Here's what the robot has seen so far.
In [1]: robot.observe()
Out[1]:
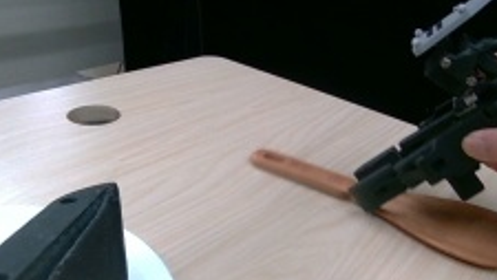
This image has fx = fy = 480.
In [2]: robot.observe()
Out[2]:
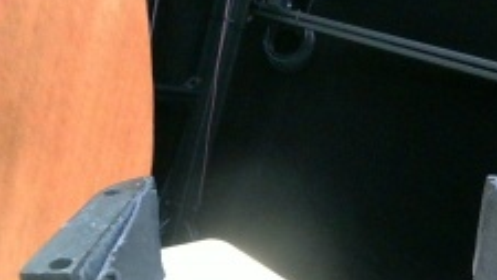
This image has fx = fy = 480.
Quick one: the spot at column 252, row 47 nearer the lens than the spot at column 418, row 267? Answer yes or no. No.
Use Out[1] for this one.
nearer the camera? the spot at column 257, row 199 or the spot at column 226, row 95 spot at column 257, row 199
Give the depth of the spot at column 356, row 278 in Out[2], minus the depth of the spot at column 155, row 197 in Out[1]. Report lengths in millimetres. 952
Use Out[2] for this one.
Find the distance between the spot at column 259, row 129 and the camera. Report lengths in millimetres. 1516
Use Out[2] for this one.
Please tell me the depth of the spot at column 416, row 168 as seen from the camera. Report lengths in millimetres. 1204
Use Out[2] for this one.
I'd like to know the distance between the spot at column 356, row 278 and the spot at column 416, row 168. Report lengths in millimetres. 357
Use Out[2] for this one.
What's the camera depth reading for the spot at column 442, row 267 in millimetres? 1157
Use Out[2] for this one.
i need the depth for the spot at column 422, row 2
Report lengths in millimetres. 1198
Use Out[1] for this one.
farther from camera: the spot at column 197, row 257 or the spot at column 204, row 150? spot at column 204, row 150
